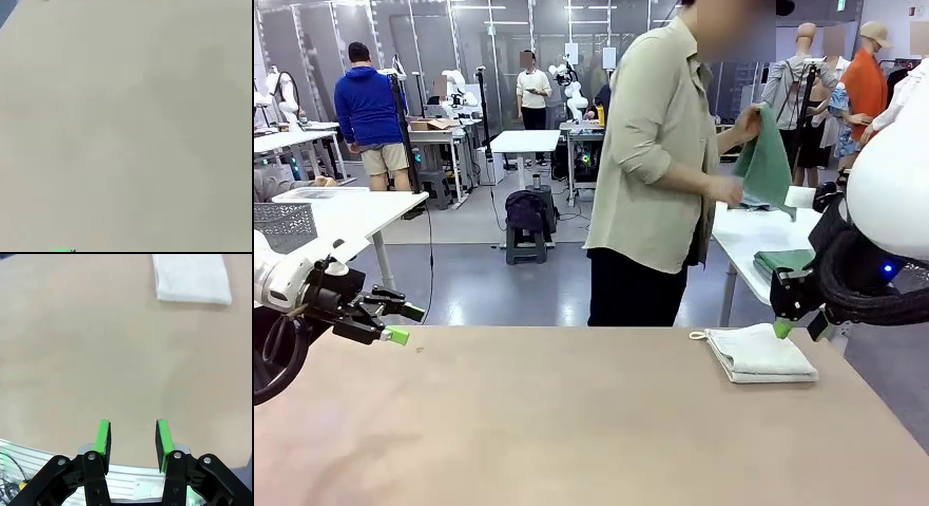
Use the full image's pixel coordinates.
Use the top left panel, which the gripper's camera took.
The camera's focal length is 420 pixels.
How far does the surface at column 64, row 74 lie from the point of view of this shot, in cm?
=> Approximately 51.8 cm
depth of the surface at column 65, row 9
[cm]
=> Approximately 64.3 cm
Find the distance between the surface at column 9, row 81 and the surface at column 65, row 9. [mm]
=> Approximately 185 mm
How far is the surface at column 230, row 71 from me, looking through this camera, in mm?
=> Approximately 511 mm
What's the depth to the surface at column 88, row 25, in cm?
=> Approximately 60.1 cm
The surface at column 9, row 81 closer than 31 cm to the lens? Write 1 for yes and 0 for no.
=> 0
